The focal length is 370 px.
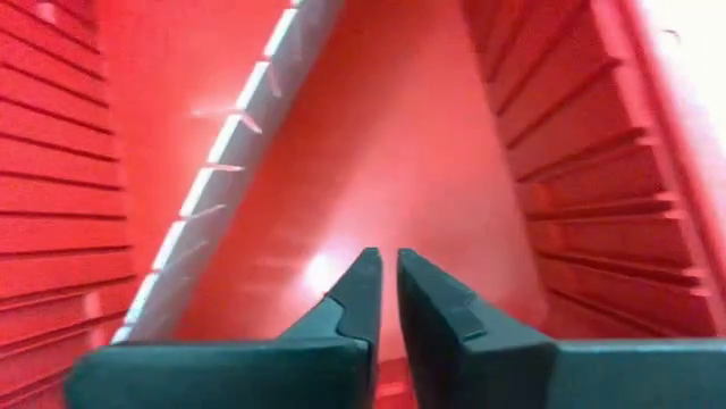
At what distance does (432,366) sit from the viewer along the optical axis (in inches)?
2.91

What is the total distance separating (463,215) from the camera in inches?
12.38

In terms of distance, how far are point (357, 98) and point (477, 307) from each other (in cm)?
28.7

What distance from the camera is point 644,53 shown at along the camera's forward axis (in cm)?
14.7

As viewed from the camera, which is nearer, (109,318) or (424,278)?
(424,278)

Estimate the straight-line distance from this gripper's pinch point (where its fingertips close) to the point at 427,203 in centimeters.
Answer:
21.6

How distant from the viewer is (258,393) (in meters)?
0.04

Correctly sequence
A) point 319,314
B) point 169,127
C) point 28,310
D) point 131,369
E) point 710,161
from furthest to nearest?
point 169,127
point 28,310
point 710,161
point 319,314
point 131,369

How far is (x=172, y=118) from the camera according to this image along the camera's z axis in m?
0.36

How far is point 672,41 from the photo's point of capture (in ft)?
0.48

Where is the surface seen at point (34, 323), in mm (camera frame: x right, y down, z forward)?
(-228, 83, 257)

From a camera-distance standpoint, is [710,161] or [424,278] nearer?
[424,278]

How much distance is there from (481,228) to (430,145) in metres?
0.08

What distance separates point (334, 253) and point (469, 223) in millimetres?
118

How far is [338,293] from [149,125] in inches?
14.45

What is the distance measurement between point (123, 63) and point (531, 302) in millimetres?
450

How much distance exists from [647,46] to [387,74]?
0.21 meters

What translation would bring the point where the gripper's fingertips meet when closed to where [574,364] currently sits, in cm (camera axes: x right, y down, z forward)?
(1.0, -0.4, -7.5)

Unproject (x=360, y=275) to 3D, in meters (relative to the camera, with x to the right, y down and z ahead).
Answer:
(0.000, 0.016, 0.084)

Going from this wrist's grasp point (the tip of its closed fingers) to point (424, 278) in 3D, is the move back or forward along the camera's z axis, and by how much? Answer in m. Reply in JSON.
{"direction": "back", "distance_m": 0.026}

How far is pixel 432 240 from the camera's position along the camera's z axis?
0.31 m

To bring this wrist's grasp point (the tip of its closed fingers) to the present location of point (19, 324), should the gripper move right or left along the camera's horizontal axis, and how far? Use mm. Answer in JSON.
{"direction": "left", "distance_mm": 241}

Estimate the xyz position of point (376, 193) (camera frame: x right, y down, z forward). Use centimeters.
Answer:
(1.5, -1.0, 32.1)

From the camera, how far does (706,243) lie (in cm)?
14.4

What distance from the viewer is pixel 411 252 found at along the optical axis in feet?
0.33

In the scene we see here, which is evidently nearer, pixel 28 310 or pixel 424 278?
pixel 424 278

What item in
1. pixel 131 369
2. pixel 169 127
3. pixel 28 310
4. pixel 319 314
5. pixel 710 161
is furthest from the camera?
pixel 169 127
